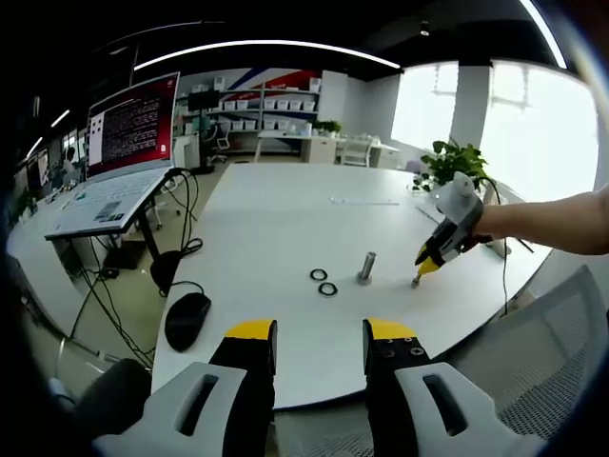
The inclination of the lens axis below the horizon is 31°.
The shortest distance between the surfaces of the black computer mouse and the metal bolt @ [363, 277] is 280 mm.
